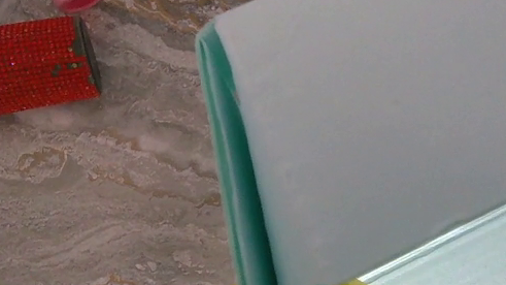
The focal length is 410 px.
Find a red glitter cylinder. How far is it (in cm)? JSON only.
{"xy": [15, 67], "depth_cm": 16.8}
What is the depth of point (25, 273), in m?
0.193
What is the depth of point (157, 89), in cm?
21.8
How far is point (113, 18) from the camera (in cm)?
21.5
